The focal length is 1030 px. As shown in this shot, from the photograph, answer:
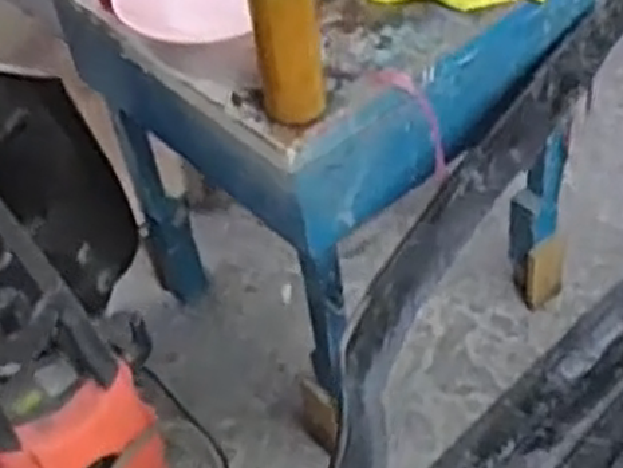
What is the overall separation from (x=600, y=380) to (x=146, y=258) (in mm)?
860

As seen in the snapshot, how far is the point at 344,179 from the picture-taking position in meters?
1.297

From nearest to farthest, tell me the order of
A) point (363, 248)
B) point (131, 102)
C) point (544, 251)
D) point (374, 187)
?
1. point (374, 187)
2. point (131, 102)
3. point (544, 251)
4. point (363, 248)

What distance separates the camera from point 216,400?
1855 mm

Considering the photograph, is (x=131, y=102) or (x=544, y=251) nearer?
(x=131, y=102)

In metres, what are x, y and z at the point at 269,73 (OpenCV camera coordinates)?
(-0.044, -0.174, 1.136)

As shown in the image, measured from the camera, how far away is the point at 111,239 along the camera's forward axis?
1.899 m

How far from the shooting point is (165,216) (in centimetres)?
186.2

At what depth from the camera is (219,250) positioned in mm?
2059

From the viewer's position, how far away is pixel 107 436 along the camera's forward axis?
4.764 ft

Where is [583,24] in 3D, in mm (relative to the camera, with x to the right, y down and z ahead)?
(388, -298, 1462)

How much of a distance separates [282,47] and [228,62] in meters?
0.103

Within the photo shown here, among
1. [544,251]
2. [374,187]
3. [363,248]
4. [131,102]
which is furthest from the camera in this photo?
[363,248]

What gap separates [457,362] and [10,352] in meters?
0.834

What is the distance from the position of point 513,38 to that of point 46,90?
662 millimetres

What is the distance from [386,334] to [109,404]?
16.91 inches

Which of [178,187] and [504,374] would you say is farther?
[178,187]

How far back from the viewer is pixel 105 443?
4.772ft

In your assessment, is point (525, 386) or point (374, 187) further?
point (525, 386)

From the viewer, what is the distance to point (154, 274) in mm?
1972

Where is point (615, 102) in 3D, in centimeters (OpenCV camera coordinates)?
(65.4, -28.2, 219.3)

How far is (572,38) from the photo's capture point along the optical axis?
1.431m

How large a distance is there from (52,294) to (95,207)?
0.529m
